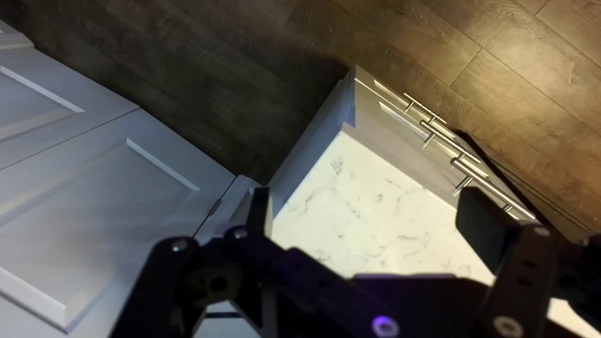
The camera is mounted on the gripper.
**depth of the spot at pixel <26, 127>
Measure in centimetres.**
99.5

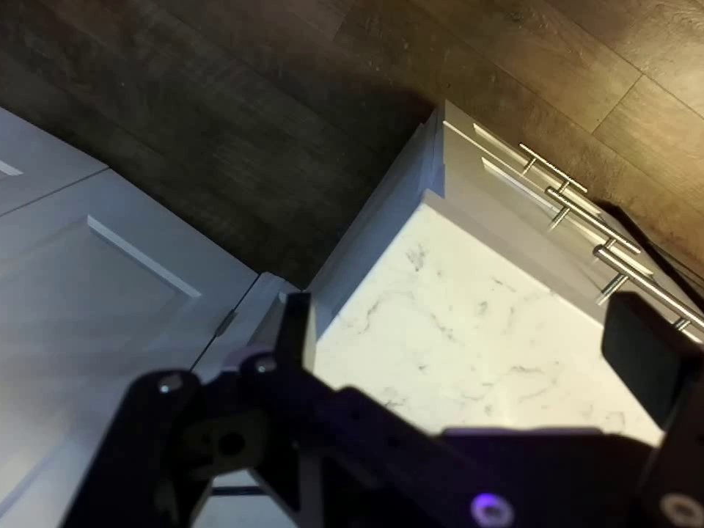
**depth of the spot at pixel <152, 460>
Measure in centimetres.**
8.8

